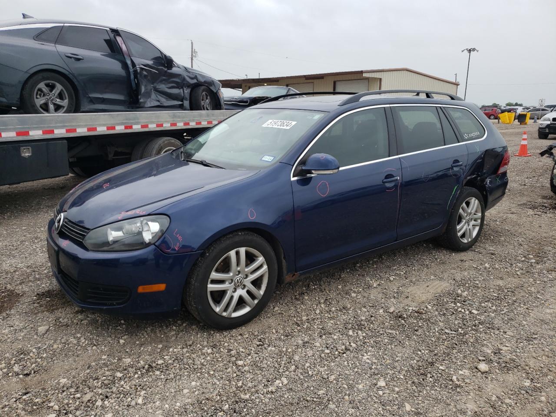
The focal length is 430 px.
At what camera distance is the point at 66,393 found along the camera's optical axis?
7.80 feet

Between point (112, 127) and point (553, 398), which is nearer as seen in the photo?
point (553, 398)

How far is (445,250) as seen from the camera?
4613mm

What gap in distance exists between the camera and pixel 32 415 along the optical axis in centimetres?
221

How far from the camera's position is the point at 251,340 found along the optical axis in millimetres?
2918

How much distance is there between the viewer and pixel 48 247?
3092 mm

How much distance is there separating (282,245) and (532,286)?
7.72 feet

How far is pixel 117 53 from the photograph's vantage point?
6.79 m

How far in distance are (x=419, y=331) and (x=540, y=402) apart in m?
0.84

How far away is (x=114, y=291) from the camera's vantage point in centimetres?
266

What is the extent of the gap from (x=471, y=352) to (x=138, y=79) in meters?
6.21

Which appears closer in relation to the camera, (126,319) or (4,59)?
(126,319)

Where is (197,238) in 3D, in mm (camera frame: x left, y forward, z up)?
(494, 2670, -183)

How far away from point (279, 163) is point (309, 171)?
0.76 ft

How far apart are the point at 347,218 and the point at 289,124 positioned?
0.90 m

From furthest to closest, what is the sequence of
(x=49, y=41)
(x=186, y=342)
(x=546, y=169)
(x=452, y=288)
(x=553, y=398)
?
(x=546, y=169) → (x=49, y=41) → (x=452, y=288) → (x=186, y=342) → (x=553, y=398)

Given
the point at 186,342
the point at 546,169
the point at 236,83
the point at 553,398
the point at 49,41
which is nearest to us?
the point at 553,398

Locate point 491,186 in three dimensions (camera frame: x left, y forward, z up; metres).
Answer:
(-2.29, 4.65, 0.24)

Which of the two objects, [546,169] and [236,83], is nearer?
[546,169]

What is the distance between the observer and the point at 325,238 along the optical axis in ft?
10.8

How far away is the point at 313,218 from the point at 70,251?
1.64 m

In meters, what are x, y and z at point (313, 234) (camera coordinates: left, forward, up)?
(-0.26, 3.21, -0.19)

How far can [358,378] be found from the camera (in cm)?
255
